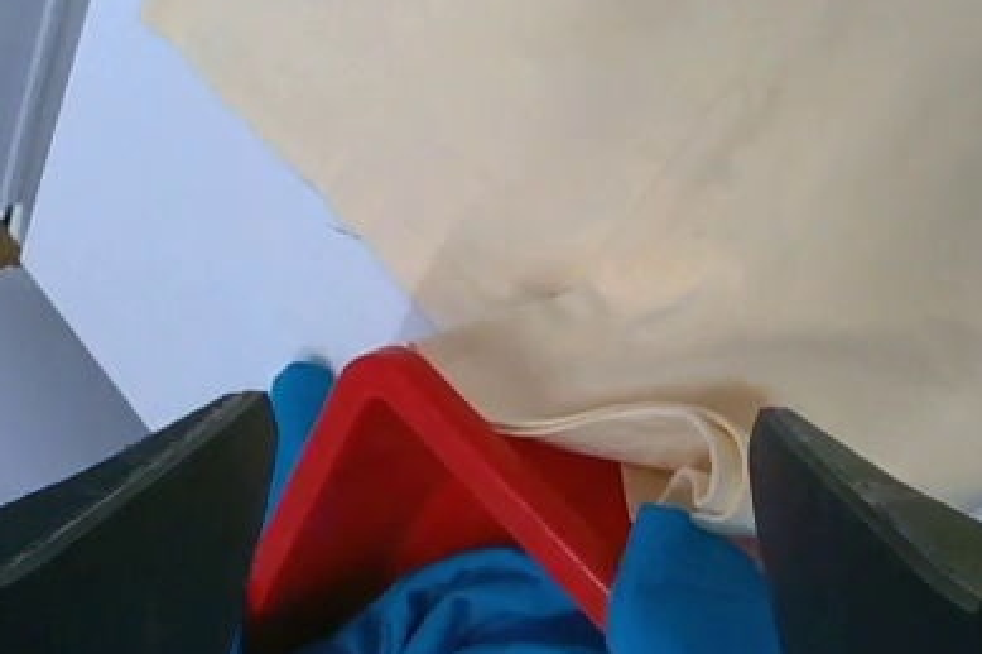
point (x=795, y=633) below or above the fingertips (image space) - Below.
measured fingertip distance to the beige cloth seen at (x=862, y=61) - 175 mm.
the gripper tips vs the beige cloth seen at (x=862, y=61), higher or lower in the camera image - Lower.
